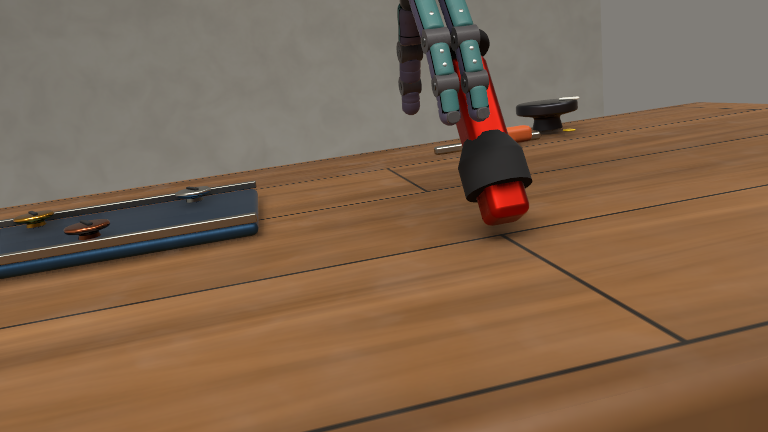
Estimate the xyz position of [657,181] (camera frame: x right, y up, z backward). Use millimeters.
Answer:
(185, 23, -385)

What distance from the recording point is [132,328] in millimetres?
245

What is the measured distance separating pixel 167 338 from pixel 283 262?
0.297ft

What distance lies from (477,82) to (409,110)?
0.323ft

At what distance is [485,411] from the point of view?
0.155 m

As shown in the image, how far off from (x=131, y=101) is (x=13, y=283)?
234.53 inches

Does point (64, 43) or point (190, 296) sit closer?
point (190, 296)

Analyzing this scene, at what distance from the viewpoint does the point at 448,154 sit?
62.0cm

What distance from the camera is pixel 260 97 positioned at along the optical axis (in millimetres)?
5958

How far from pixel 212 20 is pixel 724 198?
19.791ft

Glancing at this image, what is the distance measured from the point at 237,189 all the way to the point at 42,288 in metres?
0.199

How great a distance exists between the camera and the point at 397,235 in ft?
1.099

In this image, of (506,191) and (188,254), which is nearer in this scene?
(506,191)

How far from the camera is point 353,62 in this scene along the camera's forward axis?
19.978 feet

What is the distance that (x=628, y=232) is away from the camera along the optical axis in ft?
0.945

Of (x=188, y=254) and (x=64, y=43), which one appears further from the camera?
(x=64, y=43)

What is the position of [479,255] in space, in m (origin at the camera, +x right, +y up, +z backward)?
(0.047, -0.020, -0.282)

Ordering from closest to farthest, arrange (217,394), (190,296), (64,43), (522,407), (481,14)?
(522,407), (217,394), (190,296), (64,43), (481,14)

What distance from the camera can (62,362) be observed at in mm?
220

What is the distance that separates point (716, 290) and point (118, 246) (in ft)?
1.065

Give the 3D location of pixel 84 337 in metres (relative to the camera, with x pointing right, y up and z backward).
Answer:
(-0.127, -0.052, -0.242)

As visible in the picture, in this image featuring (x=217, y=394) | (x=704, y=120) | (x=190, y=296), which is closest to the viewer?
(x=217, y=394)

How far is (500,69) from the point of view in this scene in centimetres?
645.7
